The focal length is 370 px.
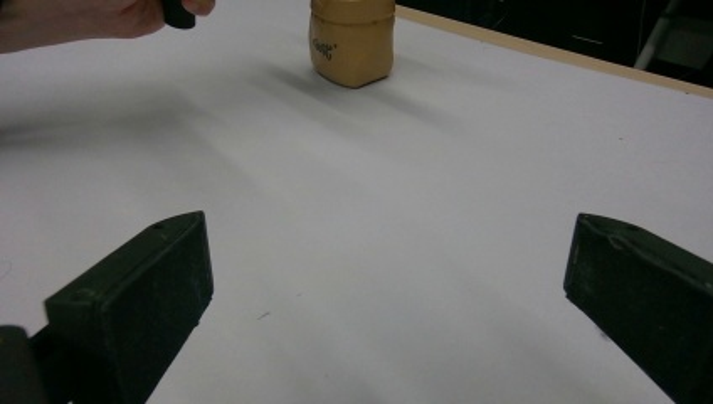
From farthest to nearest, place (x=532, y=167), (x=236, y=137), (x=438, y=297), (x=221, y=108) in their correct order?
(x=221, y=108)
(x=236, y=137)
(x=532, y=167)
(x=438, y=297)

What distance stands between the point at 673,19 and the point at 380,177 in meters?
1.537

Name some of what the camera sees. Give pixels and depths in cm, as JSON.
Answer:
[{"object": "cup", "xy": [352, 39], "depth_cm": 31.1}]

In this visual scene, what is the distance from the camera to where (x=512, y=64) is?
0.372 meters

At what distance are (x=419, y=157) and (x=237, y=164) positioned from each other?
0.129 m

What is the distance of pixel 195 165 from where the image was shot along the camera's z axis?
0.260 meters

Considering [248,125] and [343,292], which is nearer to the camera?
[343,292]

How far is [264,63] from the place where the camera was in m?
0.391

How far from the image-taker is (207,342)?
16.3 cm

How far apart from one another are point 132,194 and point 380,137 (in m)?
0.177

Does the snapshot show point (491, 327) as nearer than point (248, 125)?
Yes

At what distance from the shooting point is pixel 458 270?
188 millimetres

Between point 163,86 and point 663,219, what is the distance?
41.3 cm

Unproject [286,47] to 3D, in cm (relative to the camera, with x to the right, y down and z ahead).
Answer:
(-8.0, -17.8, 42.2)

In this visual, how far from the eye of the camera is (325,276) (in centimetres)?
18.8

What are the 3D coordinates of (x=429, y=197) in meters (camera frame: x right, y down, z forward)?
(0.046, -0.002, 0.229)

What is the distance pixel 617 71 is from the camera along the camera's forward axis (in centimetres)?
38.8

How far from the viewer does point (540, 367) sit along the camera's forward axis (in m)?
0.151
